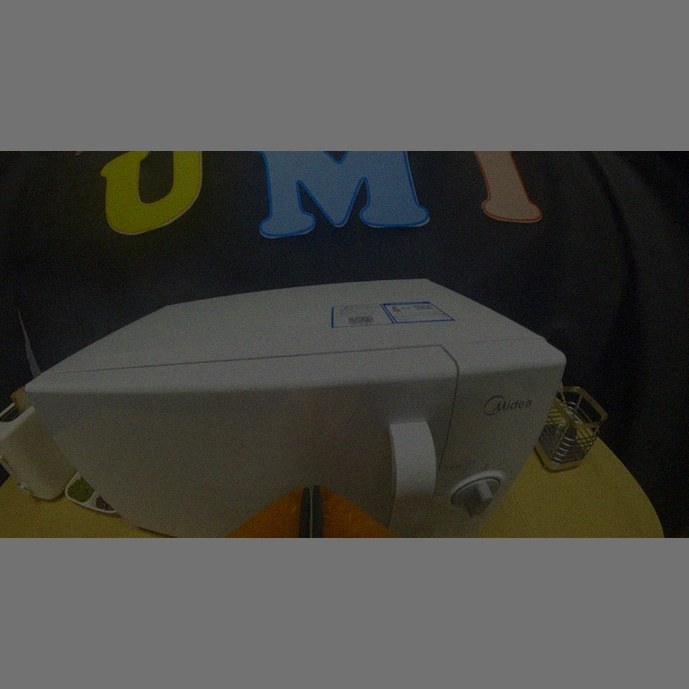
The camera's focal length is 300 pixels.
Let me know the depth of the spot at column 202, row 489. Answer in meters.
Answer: Its depth is about 0.17 m.
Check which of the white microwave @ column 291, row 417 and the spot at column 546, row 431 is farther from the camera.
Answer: The farther one is the spot at column 546, row 431.
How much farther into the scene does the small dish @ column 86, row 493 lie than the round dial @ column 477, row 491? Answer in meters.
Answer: It's 0.10 m farther away.
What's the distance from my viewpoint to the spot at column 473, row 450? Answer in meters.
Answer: Around 0.15 m.
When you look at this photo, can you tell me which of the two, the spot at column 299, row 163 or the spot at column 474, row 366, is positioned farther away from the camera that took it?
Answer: Looks like the spot at column 299, row 163.
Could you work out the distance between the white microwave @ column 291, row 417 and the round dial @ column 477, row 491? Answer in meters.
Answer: About 0.14 m.
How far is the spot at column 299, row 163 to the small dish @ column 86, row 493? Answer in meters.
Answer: ~0.78 m
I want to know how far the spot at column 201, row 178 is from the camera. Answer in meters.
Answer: About 0.48 m.
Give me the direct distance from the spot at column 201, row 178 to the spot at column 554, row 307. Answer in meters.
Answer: Roughly 0.84 m.
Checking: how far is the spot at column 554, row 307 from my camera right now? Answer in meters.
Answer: Estimated at 0.55 m.
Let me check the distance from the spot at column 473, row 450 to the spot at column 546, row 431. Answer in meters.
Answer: ~0.32 m
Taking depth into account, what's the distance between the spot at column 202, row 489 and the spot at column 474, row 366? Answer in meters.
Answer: roughly 0.19 m
